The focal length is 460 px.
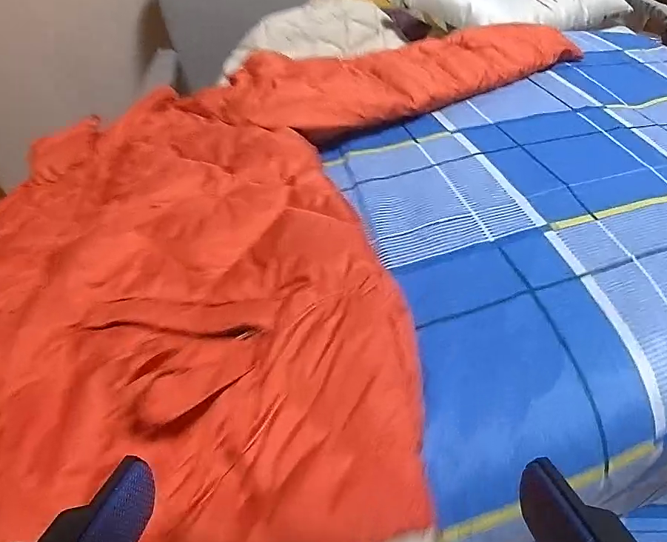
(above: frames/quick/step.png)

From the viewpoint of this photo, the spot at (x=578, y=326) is 22.4cm away.
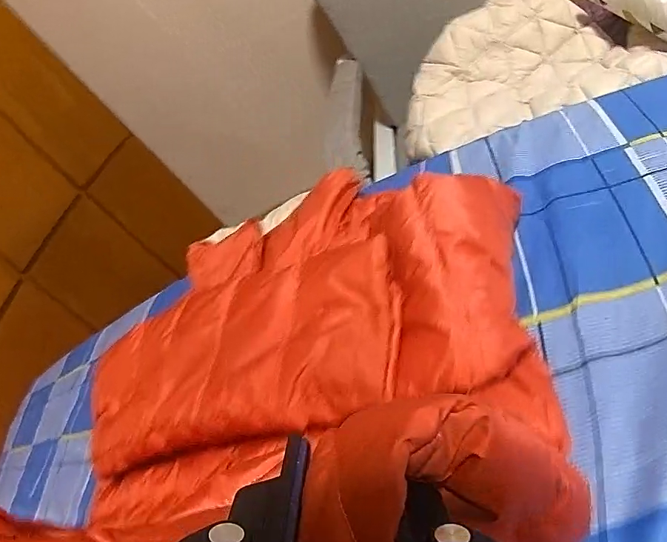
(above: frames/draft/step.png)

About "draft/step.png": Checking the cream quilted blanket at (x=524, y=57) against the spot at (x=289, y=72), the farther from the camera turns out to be the spot at (x=289, y=72).
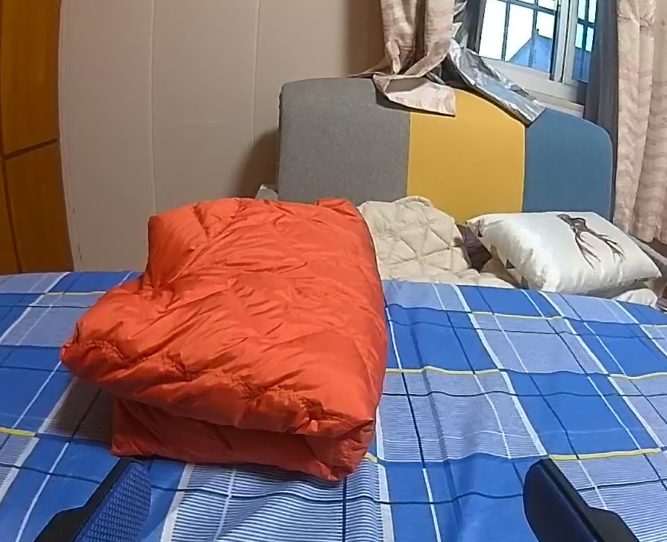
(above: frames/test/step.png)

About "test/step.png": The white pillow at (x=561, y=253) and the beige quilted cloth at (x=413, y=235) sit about 39.1cm from each other.
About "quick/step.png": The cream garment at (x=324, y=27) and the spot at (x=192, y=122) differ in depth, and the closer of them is the spot at (x=192, y=122).
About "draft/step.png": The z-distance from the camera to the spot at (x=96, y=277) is 131.9cm.
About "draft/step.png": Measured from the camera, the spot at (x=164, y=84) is 149.7cm away.
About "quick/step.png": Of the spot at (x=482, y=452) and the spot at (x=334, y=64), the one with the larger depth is the spot at (x=334, y=64).
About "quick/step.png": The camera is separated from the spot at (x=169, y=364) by 21.5cm.
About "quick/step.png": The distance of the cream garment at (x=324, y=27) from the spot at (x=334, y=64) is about 56.9cm.
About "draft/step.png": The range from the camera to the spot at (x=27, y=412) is 86.1cm.
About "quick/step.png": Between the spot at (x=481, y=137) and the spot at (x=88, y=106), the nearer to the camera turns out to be the spot at (x=481, y=137).
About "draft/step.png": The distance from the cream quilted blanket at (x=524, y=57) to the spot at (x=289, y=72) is 87.8cm.
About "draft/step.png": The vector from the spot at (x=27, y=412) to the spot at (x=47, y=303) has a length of 38.1cm.
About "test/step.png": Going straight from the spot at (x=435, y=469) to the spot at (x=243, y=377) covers 20.2cm.
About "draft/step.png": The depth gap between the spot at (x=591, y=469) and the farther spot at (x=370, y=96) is 90.3cm.
